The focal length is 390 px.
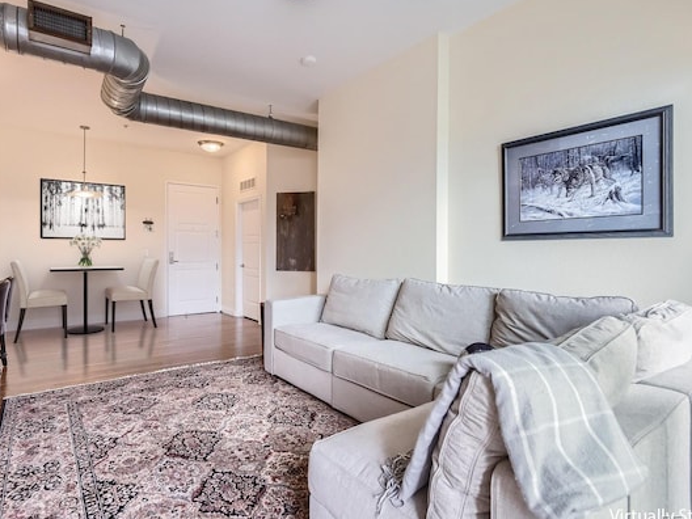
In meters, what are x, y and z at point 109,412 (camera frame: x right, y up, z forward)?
(-1.66, -1.07, 2.68)

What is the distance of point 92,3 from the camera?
102 inches

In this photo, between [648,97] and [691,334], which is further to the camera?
[648,97]

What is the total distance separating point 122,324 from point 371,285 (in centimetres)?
438

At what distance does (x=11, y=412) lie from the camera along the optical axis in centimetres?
263

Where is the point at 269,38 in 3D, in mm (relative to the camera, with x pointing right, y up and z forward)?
(-638, 1822, 3164)

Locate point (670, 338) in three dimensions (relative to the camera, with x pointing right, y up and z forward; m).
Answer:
(1.15, -0.28, 1.46)

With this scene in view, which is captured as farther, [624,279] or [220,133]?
[220,133]

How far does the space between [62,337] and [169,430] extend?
11.5ft

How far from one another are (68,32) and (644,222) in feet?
12.2

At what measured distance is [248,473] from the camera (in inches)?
78.6

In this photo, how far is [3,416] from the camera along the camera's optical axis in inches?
101

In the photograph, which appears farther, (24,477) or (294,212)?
(294,212)

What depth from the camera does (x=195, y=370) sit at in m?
3.61

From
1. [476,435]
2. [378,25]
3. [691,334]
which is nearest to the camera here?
[476,435]

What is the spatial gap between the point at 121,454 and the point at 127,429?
32 centimetres

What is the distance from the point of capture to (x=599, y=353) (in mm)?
1104

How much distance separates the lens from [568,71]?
257 centimetres

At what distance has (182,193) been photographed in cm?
665

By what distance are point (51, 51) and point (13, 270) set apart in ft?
11.1

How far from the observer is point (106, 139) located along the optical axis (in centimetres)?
580

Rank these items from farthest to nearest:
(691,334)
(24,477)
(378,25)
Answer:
(378,25) → (24,477) → (691,334)

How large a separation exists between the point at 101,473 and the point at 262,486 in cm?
85
